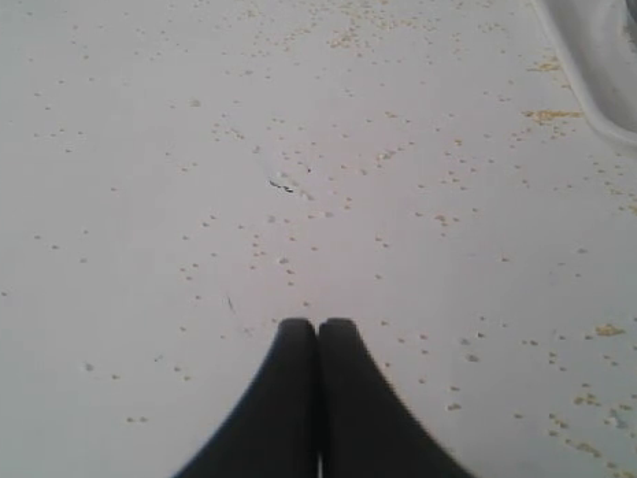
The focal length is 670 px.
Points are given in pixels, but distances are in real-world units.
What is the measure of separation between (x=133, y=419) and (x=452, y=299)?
13.1cm

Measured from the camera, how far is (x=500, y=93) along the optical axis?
35.5 cm

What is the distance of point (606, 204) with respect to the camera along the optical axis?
0.300 metres

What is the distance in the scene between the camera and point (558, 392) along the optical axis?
247 mm

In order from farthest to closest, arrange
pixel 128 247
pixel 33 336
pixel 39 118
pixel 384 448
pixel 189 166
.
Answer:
1. pixel 39 118
2. pixel 189 166
3. pixel 128 247
4. pixel 33 336
5. pixel 384 448

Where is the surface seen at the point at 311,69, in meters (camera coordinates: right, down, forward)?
(-0.004, -0.099, 0.385)

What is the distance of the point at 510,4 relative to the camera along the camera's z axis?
408 mm

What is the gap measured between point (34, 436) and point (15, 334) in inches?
1.90

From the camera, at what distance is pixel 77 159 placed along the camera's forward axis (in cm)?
35.0

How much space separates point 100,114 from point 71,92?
3.2 cm

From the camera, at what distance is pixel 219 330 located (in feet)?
0.901

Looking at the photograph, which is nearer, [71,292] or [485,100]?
[71,292]

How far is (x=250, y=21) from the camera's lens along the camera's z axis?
0.424 metres

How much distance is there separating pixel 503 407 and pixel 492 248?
0.234 ft

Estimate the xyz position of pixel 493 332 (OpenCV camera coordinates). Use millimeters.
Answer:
(67, 35, 264)

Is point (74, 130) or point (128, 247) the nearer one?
point (128, 247)

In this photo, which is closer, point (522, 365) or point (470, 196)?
point (522, 365)

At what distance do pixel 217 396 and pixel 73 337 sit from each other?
0.225 feet

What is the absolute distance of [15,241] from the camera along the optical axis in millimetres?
316

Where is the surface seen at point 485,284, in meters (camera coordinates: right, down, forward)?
(0.068, 0.018, 0.278)

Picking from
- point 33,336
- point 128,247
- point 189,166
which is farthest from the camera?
point 189,166

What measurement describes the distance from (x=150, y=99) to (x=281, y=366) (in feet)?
1.020

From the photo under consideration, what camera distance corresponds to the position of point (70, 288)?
0.296 meters
